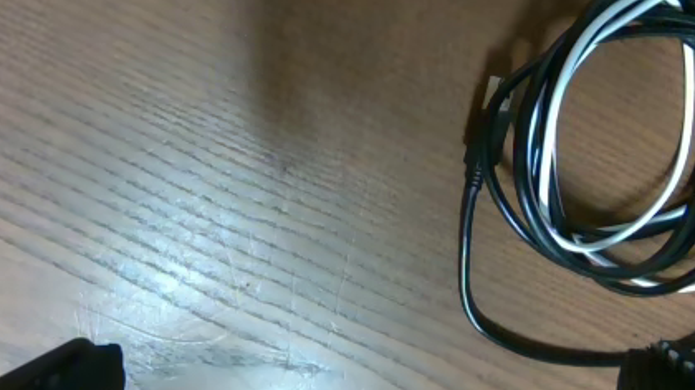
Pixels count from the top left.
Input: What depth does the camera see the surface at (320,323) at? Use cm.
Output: Approximately 21.8 centimetres.
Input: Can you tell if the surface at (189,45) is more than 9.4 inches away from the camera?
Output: No.
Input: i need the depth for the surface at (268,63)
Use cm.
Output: Approximately 19.4 centimetres.
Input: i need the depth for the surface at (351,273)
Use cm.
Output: Approximately 21.4 centimetres.
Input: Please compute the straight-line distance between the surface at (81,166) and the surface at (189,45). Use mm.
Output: Approximately 59 millimetres.
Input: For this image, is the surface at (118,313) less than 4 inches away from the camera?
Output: No.
